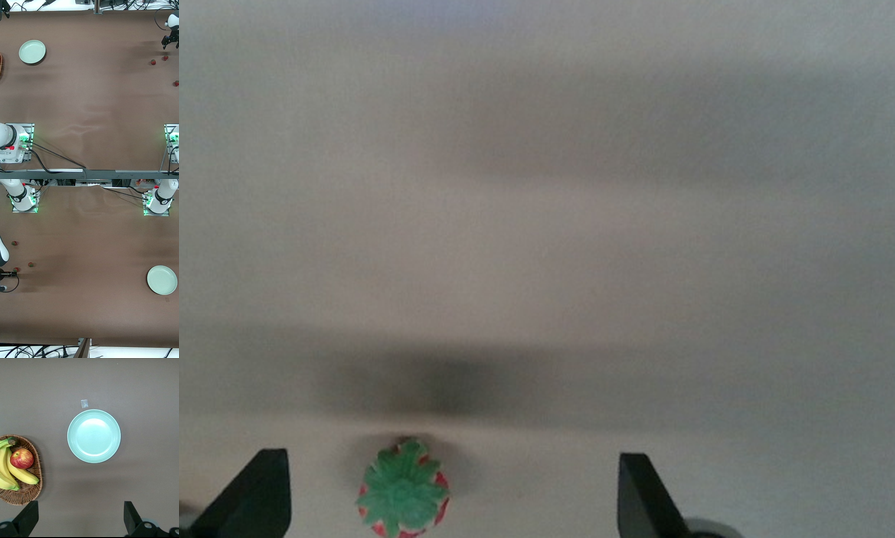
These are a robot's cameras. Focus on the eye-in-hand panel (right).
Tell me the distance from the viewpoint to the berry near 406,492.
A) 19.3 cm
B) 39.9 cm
A)
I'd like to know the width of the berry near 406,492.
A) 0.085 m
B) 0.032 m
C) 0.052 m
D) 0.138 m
B)
